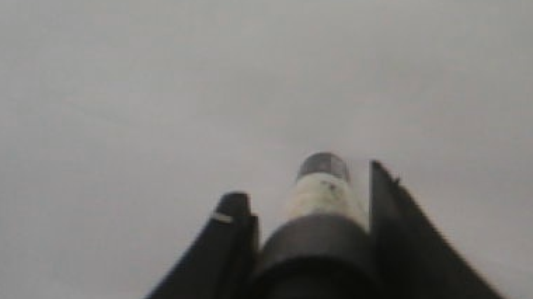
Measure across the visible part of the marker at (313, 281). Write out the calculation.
Physical span ≈ 1.7 cm
Opposite edges: (242, 292), (377, 273)
Span in pixels = √((377 - 242)² + (292 - 273)²) = 136 px
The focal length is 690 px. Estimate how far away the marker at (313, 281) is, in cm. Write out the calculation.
Distance = focal length × physical span / span in pixels = 690 × 1.7 / 136 = 8.6 cm
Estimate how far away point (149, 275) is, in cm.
26.9
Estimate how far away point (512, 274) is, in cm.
21.3
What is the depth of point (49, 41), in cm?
25.8
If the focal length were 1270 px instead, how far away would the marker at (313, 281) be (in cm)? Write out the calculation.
Distance = focal length × physical span / span in pixels = 1270 × 1.7 / 136 = 15.9 cm
